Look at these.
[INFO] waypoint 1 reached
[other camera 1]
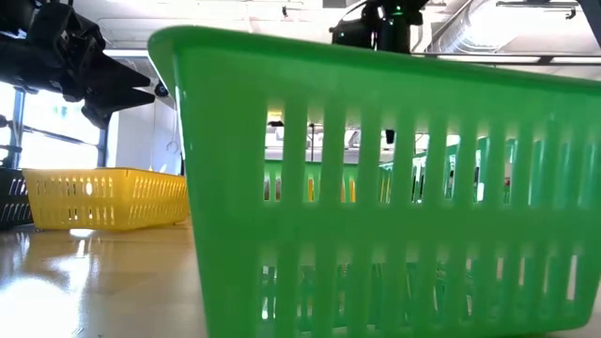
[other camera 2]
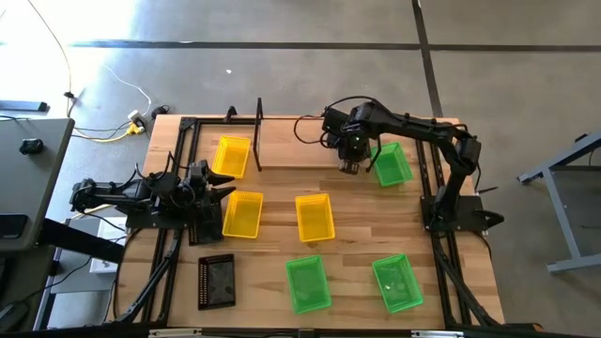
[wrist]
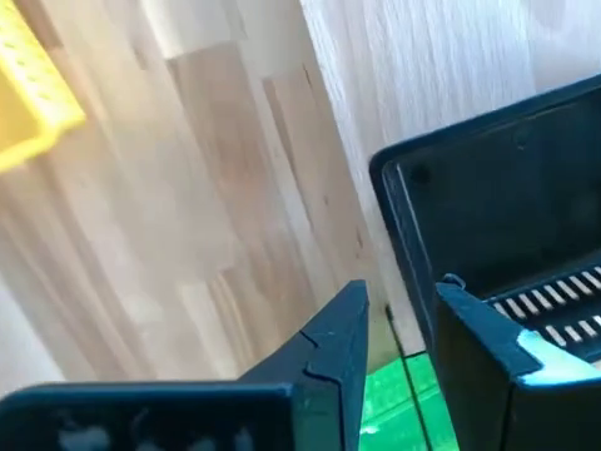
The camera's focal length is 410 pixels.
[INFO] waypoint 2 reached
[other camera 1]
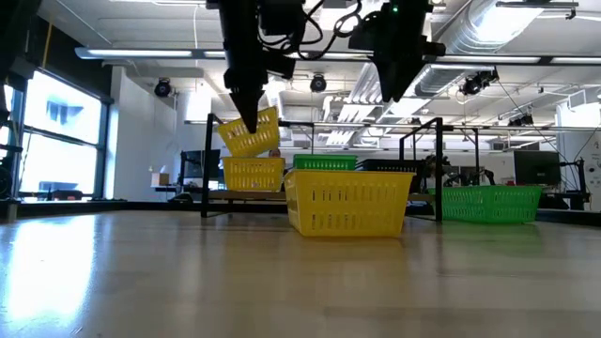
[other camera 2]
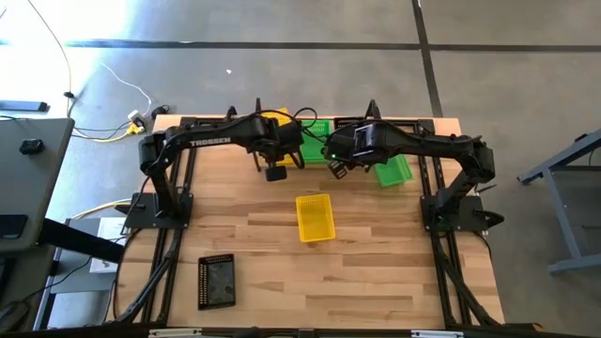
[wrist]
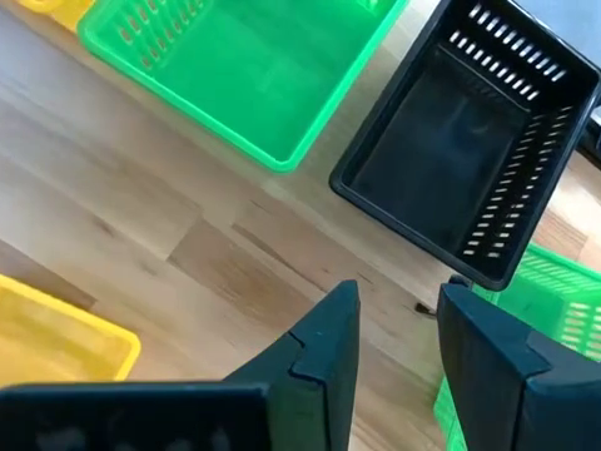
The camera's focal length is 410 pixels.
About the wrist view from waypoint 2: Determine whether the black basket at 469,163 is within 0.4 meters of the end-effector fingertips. yep
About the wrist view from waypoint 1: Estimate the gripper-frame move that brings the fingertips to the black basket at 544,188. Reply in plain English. The move that takes the tool tip to the black basket at 544,188, in its own frame, is 0.081 meters to the right, 0.003 meters up and 0.102 meters forward.
